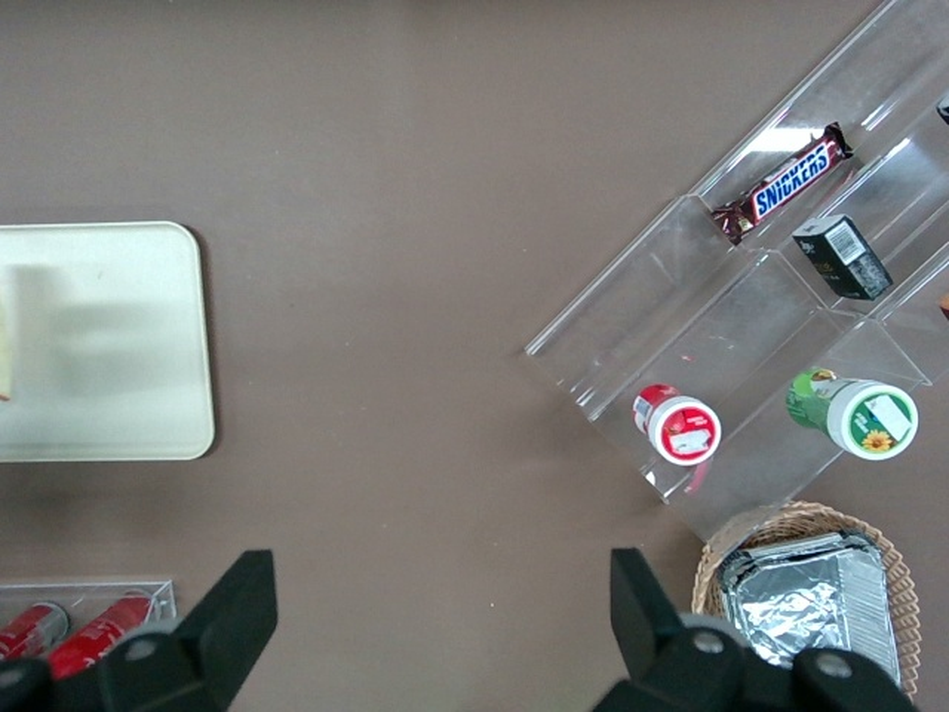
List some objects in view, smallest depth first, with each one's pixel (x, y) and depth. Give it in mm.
red white container: [684, 430]; 423 mm
small black box: [844, 260]; 467 mm
chocolate bar: [739, 217]; 534 mm

